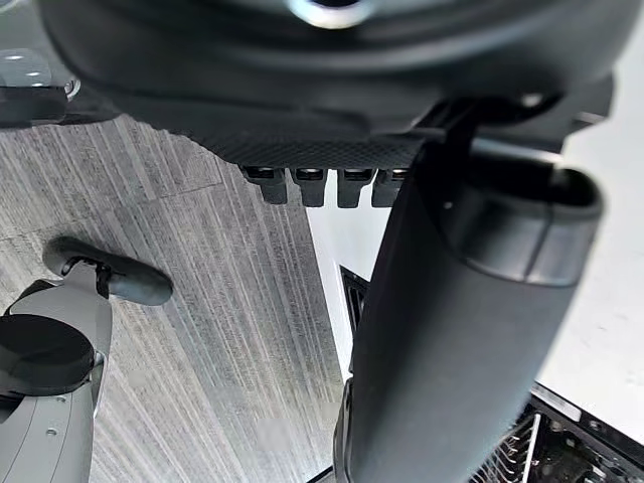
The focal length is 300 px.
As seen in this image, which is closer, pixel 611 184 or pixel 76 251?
pixel 611 184

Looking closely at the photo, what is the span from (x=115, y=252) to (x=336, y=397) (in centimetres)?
68.1

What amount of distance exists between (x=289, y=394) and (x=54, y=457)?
2.073 feet

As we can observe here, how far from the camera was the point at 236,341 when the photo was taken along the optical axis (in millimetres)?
670

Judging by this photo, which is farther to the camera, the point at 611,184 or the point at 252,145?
the point at 611,184

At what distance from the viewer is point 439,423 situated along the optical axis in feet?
0.177

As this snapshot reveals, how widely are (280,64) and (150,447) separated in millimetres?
864

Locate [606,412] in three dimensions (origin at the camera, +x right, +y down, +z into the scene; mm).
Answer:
(228, 133, 246)

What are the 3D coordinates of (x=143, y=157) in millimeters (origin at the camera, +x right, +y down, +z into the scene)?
(-319, -162, 497)

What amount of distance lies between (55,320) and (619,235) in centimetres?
47.7

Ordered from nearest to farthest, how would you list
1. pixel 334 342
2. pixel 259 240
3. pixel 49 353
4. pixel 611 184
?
pixel 611 184
pixel 49 353
pixel 259 240
pixel 334 342

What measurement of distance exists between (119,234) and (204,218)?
13.9cm

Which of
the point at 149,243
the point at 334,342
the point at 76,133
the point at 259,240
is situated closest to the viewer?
the point at 76,133

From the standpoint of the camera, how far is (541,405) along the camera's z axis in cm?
30.1

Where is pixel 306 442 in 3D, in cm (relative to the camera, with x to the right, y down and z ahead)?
(-8.6, 55.9, 88.5)

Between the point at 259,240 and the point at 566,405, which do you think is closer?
the point at 566,405

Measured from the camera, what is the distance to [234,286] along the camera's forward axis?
2.066ft

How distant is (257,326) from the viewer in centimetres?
68.2

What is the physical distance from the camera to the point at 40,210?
461 millimetres

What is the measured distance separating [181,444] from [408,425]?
33.21 inches

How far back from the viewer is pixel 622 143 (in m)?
0.177

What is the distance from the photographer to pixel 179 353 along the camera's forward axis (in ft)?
2.041

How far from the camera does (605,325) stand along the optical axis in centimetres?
22.3
